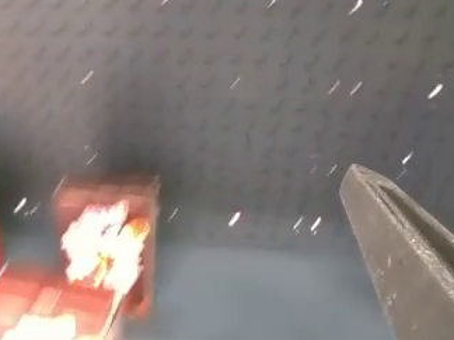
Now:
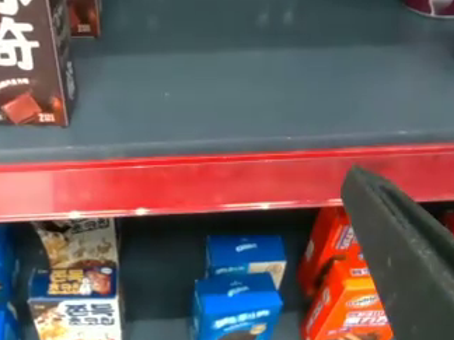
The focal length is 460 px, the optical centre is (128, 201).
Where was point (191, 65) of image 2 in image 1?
out of view
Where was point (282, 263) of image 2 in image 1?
out of view
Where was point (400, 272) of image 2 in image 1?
on the gripper
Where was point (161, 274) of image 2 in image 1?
out of view
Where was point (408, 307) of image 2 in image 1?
on the gripper
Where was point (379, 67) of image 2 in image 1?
out of view
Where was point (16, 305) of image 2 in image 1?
out of view
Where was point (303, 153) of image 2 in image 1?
out of view
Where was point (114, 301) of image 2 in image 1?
out of view
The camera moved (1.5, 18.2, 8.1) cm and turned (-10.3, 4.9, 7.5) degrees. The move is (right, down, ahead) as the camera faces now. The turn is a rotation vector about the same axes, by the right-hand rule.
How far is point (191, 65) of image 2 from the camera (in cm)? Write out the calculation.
Same point in image 1: out of view, so can't triangulate
Estimated depth ≈ 39.0 cm
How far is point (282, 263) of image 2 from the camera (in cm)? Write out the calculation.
Same point in image 1: out of view, so can't triangulate
Estimated depth ≈ 57.8 cm
